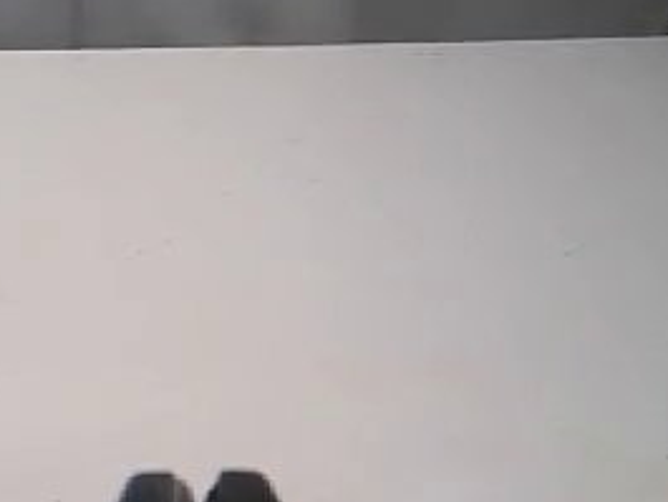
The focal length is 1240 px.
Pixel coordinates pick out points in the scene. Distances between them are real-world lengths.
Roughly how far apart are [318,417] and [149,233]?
133 millimetres

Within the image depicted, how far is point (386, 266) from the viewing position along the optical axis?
0.502 m

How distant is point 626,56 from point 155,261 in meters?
0.320

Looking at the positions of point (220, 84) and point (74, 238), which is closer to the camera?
point (74, 238)

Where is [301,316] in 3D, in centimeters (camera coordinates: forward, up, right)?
(46.8, -2.5, -1.2)

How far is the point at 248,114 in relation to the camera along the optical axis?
24.15 inches

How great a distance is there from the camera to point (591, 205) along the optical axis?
553 millimetres

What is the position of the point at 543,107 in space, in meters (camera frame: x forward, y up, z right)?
(0.635, 0.071, 0.102)

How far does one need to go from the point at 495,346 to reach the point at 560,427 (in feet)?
0.153

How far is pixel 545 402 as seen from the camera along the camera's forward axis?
434 mm

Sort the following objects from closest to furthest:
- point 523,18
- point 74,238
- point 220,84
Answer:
point 74,238 < point 220,84 < point 523,18

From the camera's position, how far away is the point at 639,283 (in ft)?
1.649

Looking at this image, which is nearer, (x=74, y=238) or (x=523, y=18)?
(x=74, y=238)

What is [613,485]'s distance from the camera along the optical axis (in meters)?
0.402

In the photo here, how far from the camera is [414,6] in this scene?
877 millimetres

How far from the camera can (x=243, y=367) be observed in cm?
44.0

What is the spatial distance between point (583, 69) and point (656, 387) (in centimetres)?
27.1

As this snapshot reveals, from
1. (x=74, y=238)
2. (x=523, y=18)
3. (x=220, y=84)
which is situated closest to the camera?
(x=74, y=238)

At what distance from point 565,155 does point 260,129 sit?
0.142 m

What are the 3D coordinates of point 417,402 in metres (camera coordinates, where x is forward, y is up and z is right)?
(0.429, -0.052, 0.028)

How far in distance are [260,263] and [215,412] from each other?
0.096m

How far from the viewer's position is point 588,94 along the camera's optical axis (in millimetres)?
652
